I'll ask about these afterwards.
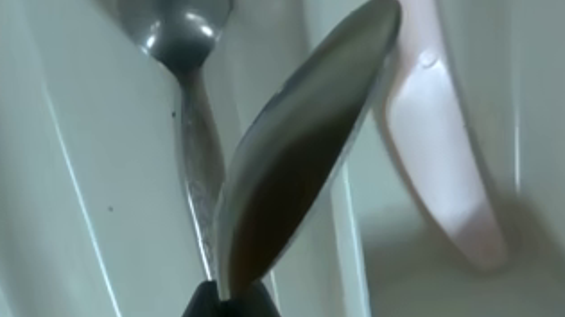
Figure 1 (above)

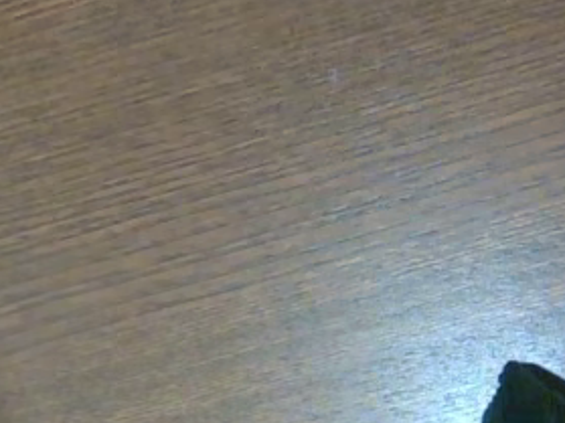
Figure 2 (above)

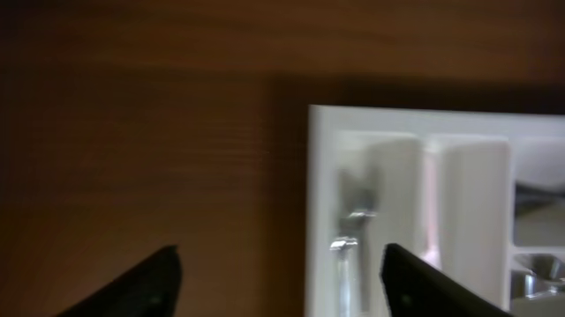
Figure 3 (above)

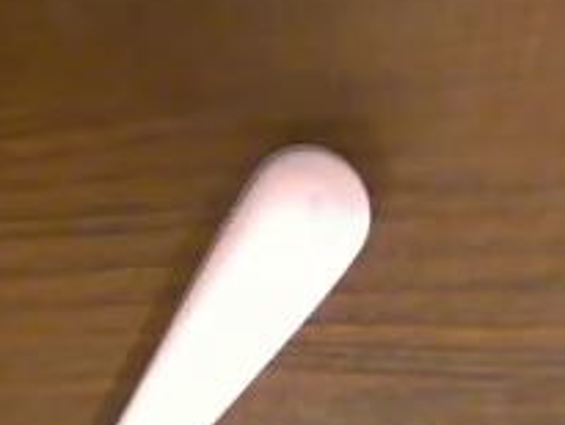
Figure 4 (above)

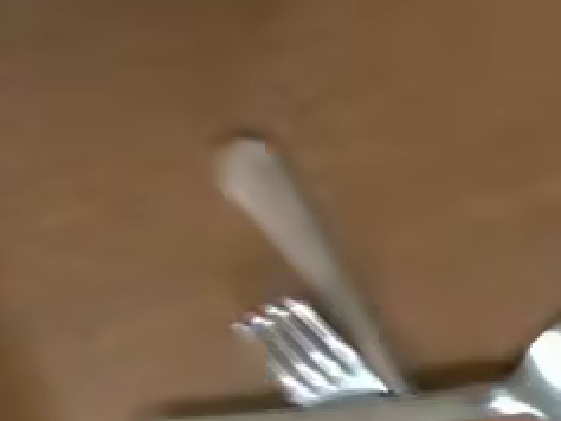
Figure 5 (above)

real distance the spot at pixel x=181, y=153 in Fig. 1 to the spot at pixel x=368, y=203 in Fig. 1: 6.1 centimeters
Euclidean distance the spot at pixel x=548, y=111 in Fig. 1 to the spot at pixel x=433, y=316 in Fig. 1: 7.0 centimeters
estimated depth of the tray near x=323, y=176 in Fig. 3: 23.5 centimeters
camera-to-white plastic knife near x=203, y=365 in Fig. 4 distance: 16.8 centimeters
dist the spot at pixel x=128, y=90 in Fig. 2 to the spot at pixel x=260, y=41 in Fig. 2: 4.4 centimeters
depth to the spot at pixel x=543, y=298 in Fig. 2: 23.9 centimeters
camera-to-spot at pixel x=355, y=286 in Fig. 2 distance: 22.8 centimeters
